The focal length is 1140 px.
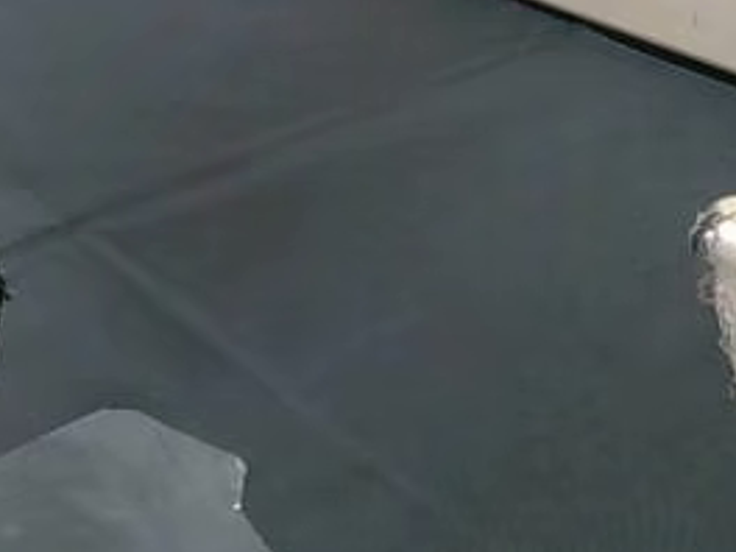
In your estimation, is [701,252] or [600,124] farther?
[600,124]

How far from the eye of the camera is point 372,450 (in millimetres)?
241

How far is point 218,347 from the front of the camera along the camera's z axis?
266 millimetres

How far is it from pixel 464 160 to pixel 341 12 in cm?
12.2

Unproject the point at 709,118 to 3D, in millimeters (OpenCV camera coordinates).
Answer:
(112, -53, 382)

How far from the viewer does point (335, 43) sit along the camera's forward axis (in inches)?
16.40

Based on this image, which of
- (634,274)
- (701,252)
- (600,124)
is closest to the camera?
(701,252)

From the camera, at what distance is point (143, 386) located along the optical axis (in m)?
0.253

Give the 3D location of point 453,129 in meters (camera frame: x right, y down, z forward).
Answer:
(0.027, -0.048, 0.367)

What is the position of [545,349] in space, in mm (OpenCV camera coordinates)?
(40, 16, 271)

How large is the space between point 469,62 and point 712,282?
32.1 centimetres

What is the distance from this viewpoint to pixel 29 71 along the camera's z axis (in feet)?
1.255

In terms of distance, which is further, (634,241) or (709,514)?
(634,241)

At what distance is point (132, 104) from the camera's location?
36.6 cm

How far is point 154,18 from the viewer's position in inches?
16.80

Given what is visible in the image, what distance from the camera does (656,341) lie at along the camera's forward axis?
0.902 ft

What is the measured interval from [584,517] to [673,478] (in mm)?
22

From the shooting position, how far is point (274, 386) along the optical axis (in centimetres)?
25.6

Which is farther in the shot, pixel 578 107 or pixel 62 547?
pixel 578 107

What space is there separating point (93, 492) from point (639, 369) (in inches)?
4.86

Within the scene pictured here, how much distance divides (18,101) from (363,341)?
0.535ft

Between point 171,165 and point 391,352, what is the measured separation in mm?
106

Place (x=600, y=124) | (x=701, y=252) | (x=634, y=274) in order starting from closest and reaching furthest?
(x=701, y=252) < (x=634, y=274) < (x=600, y=124)
